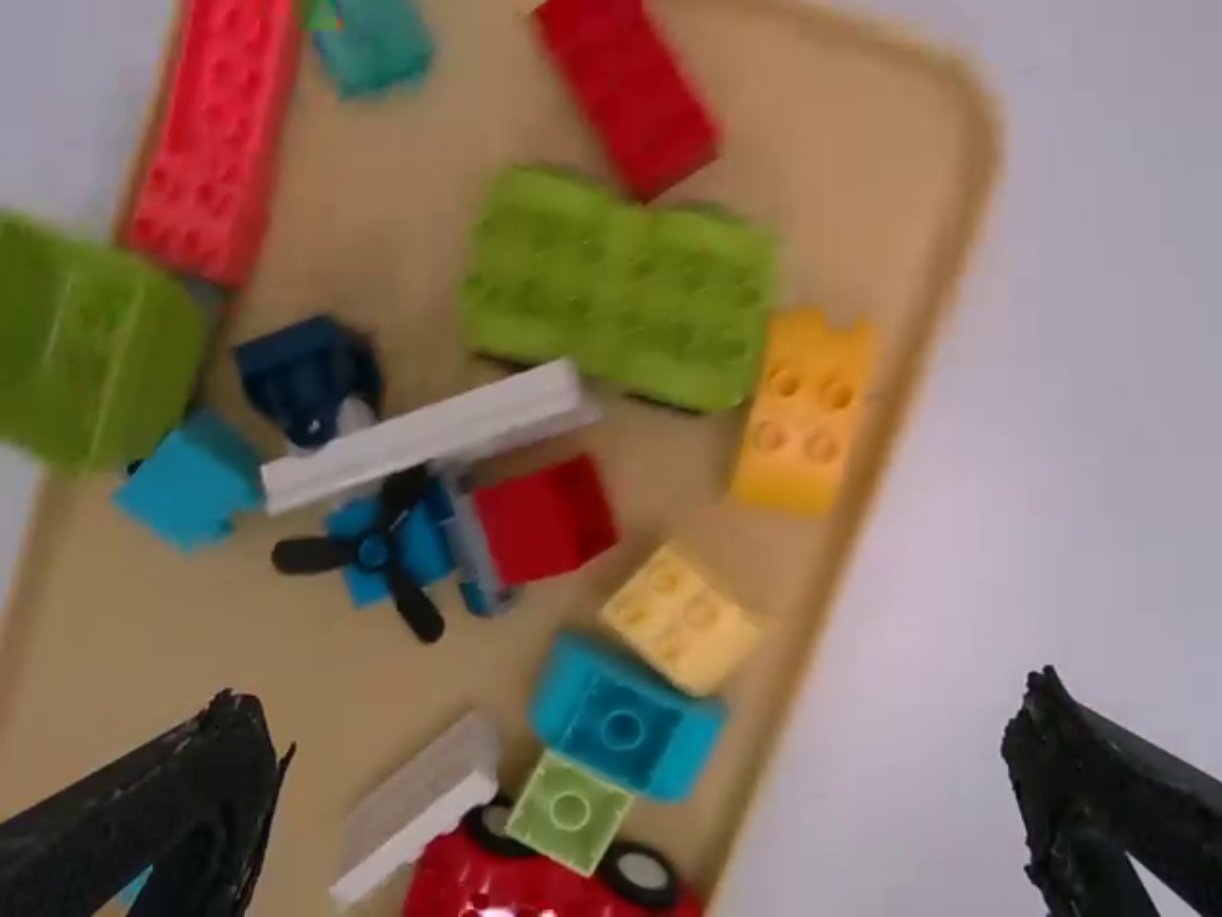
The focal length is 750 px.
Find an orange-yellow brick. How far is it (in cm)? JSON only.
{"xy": [802, 413], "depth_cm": 23.2}
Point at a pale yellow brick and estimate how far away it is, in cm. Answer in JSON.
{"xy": [682, 616], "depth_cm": 24.0}
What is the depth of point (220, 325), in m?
0.27
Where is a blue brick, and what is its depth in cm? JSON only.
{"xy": [629, 717], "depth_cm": 24.2}
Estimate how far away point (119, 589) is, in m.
0.27
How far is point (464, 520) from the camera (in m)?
0.24
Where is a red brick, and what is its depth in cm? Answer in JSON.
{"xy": [631, 98], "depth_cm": 22.9}
